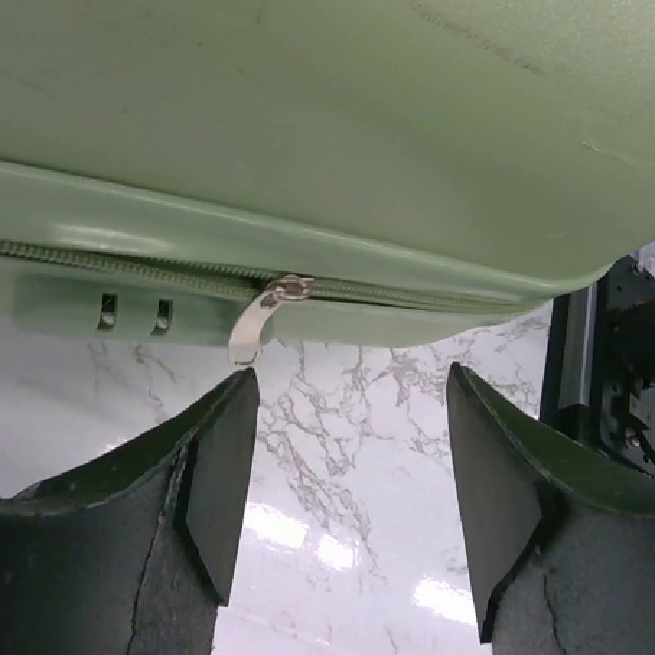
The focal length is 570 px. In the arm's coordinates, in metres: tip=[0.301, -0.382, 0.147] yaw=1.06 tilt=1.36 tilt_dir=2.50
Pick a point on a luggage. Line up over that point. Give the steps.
Luggage: pixel (401, 153)
Going straight down, the gripper lands at: (200, 465)
Gap right in the image ~ -0.012 m, after correcting for the viewing angle (in raw pixels, the point is right of the landing spot)
Gap up in the image ~ 0.038 m
Image right, in the arm's axes = (cos(yaw), sin(yaw)) = (cos(1.06), sin(1.06)) = (0.489, 0.872)
Image up, in the arm's axes = (-sin(yaw), cos(yaw)) = (-0.872, 0.489)
Move = gap right * image right + gap up * image up = -0.012 * (0.489, 0.872) + 0.038 * (-0.872, 0.489) = (-0.039, 0.008) m
Goal = tip + move = (0.301, -0.382) + (-0.039, 0.008) = (0.262, -0.374) m
Length of the move = sqrt((-0.039)**2 + 0.008**2) = 0.040 m
Lined up to begin with (within 0.02 m)? 0.040 >= 0.02, so no
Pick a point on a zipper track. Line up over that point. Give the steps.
Zipper track: pixel (235, 283)
Going straight down, the gripper lands at: (200, 465)
Gap right in the image ~ -0.028 m, after correcting for the viewing angle (in raw pixels, the point is right of the landing spot)
Gap up in the image ~ 0.030 m
Image right, in the arm's axes = (cos(yaw), sin(yaw)) = (cos(1.06), sin(1.06)) = (0.489, 0.872)
Image up, in the arm's axes = (-sin(yaw), cos(yaw)) = (-0.872, 0.489)
Move = gap right * image right + gap up * image up = -0.028 * (0.489, 0.872) + 0.030 * (-0.872, 0.489) = (-0.040, -0.010) m
Goal = tip + move = (0.301, -0.382) + (-0.040, -0.010) = (0.261, -0.392) m
Length of the move = sqrt((-0.040)**2 + (-0.010)**2) = 0.041 m
Lined up to begin with (within 0.02 m)? 0.041 >= 0.02, so no
